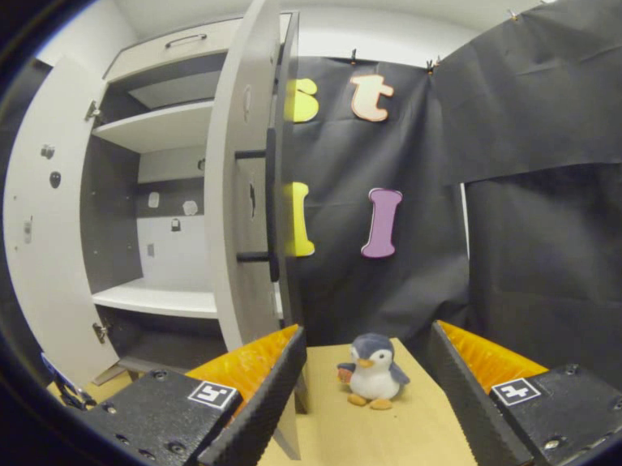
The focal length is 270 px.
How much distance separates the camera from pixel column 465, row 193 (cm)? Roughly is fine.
Roughly 87 centimetres.

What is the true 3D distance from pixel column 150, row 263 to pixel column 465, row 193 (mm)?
~1178 millimetres

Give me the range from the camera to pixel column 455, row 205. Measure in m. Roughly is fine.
That's 1.00 metres.

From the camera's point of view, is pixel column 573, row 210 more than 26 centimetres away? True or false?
True.

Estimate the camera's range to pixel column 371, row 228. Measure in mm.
Somewhere near 1021 millimetres.

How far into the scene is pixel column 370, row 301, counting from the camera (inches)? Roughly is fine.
I'd estimate 41 inches.

